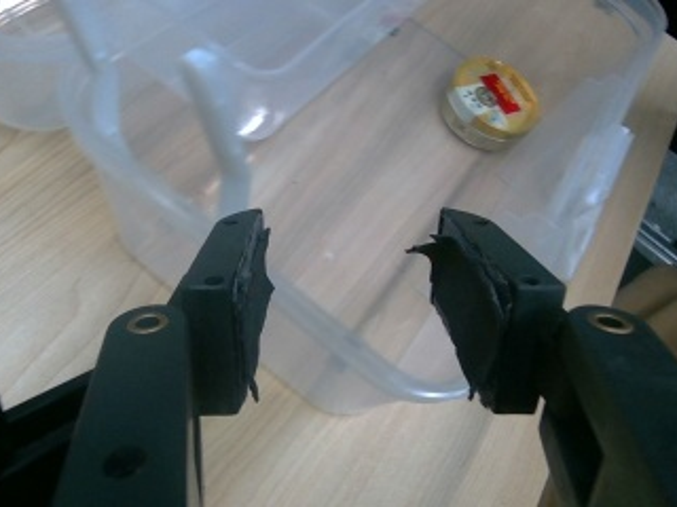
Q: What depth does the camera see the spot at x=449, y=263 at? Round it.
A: 4 inches.
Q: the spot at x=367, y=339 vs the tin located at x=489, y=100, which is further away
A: The tin located at x=489, y=100.
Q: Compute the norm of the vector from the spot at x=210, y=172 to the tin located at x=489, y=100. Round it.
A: 8 inches.
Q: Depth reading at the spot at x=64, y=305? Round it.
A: 9 inches.
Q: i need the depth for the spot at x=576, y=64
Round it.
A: 17 inches.
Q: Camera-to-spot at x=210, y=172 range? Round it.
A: 11 inches.
